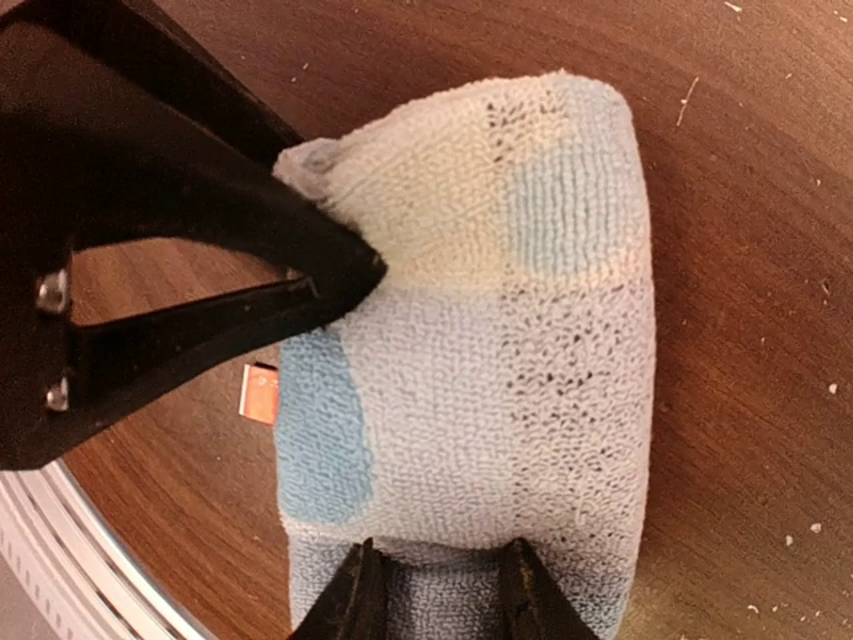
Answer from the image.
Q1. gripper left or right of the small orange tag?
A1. right

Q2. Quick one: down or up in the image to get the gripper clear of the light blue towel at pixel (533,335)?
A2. down

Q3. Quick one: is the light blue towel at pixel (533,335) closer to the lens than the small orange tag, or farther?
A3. closer

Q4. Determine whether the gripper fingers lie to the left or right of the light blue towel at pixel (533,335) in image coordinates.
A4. left

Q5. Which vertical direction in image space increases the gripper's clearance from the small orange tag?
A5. down

